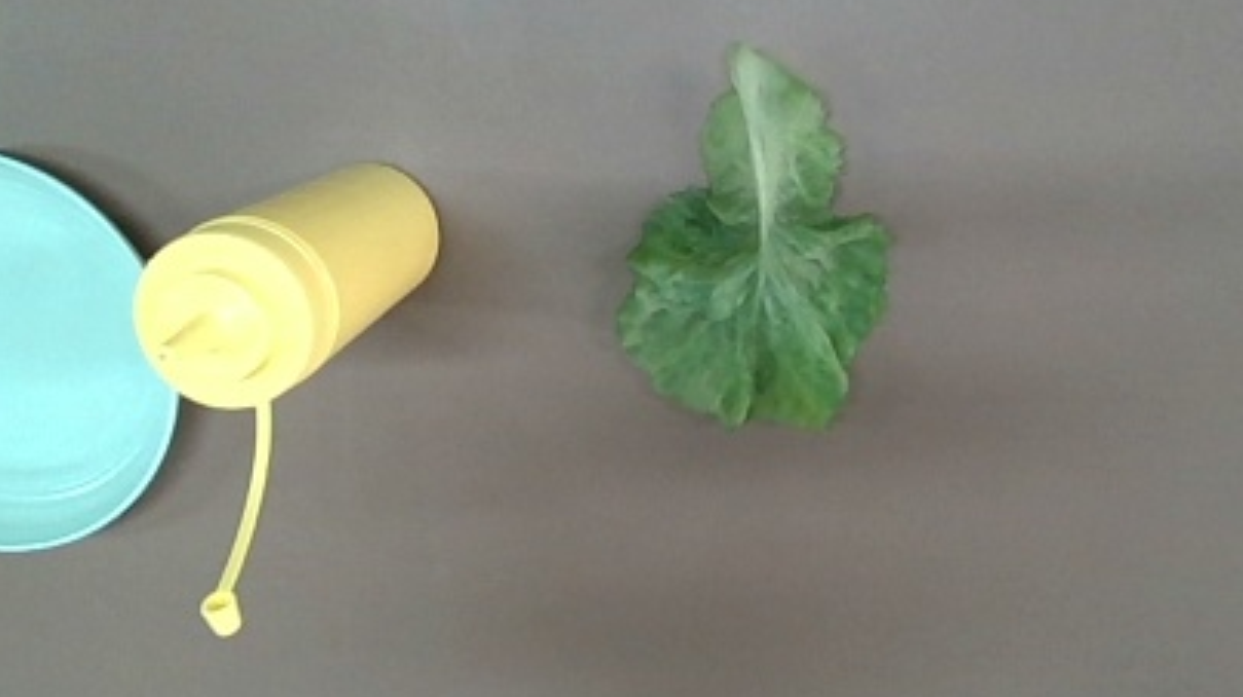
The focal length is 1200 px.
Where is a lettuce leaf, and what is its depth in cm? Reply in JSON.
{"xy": [754, 303], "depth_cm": 53.7}
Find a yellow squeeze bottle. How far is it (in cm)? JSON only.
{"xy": [260, 291], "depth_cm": 39.2}
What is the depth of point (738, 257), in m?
0.534
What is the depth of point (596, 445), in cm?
57.6
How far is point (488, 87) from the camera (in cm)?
53.4
